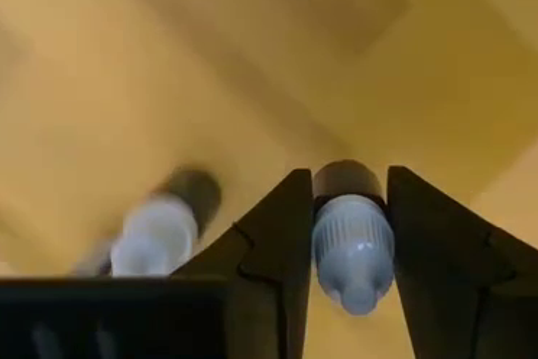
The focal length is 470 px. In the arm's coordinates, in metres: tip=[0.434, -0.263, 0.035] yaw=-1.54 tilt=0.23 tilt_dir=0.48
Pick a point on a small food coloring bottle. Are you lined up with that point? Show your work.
Small food coloring bottle: pixel (350, 225)
Going straight down, the gripper lands at: (355, 192)
Error right in the image ≈ 0.000 m
Error up in the image ≈ 0.001 m
Image right, in the arm's axes = (cos(yaw), sin(yaw)) = (cos(-1.54), sin(-1.54)) = (0.031, -1.000)
Image up, in the arm's axes = (-sin(yaw), cos(yaw)) = (1.000, 0.031)
Move = error right · image right + error up · image up = 0.000 · (0.031, -1.000) + 0.001 · (1.000, 0.031) = (0.001, 0.000) m
Target = tip + move = (0.434, -0.263) + (0.001, 0.000) = (0.435, -0.263) m
Length of the move = √(0.001² + 0.000²) = 0.001 m
Lined up (within 0.02 m)? 0.001 < 0.02, so yes
